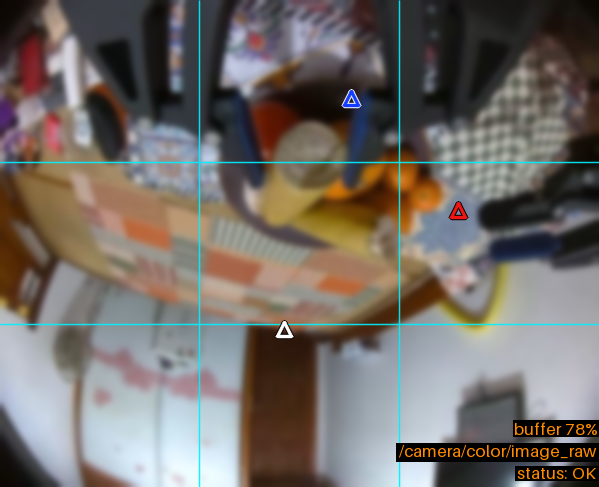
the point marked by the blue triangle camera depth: 14.4 cm
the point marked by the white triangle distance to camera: 265.3 cm
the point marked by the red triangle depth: 25.9 cm
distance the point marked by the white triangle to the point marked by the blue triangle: 280.3 cm
